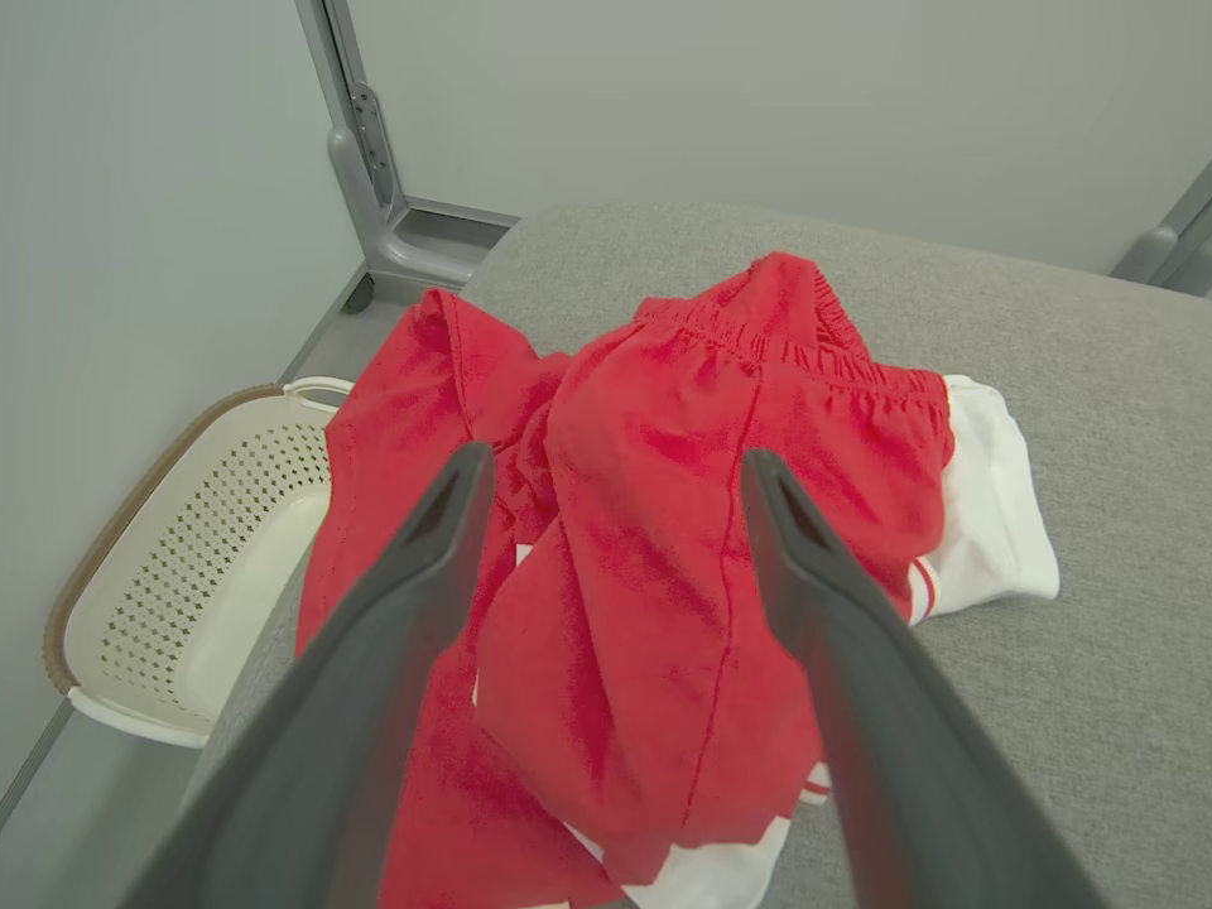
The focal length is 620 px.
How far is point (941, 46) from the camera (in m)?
0.583
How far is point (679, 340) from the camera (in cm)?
22.9
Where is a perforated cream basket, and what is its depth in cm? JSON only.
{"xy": [179, 578], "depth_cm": 53.1}
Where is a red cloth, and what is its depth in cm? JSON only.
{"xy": [634, 736], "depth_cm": 13.6}
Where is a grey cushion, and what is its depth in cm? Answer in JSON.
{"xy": [1184, 696], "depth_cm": 22.8}
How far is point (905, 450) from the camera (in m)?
0.210
